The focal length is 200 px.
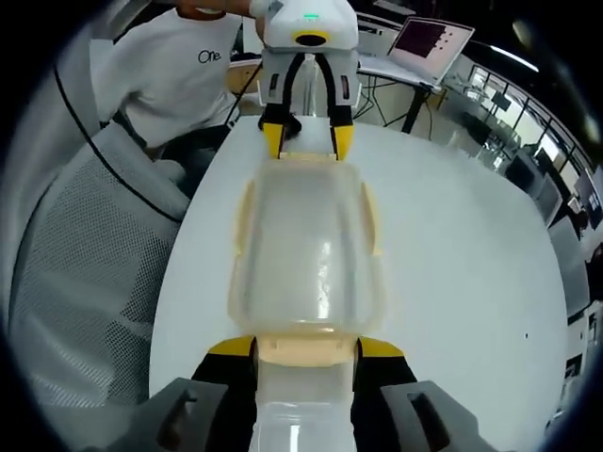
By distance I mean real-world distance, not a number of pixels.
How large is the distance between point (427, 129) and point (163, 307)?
3248mm

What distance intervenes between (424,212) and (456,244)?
0.241ft

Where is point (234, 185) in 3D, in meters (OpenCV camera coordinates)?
(-0.099, -0.081, 0.265)

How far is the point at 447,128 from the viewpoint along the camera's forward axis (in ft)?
7.80

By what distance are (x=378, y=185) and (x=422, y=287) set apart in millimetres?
166

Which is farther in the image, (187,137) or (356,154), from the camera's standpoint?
(187,137)

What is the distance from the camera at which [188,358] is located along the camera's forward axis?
0.15 m

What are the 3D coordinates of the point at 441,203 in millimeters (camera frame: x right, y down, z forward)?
(239, -64, 278)

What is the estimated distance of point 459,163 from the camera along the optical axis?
36.7 centimetres

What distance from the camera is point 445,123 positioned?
2.50 m

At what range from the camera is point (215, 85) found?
0.46 meters

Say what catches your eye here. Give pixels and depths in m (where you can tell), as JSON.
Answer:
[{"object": "white shirt", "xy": [174, 79]}, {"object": "laptop", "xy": [430, 42]}, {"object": "pale yellow end latch", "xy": [306, 350], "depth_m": 0.109}, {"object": "counter", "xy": [462, 264], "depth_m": 0.222}]

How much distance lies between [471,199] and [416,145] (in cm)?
17.7

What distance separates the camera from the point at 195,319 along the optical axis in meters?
0.17

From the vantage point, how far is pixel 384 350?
8.3 cm

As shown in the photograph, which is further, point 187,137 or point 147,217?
point 187,137

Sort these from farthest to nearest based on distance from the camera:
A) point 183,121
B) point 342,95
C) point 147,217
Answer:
1. point 183,121
2. point 147,217
3. point 342,95

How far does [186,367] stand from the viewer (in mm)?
145
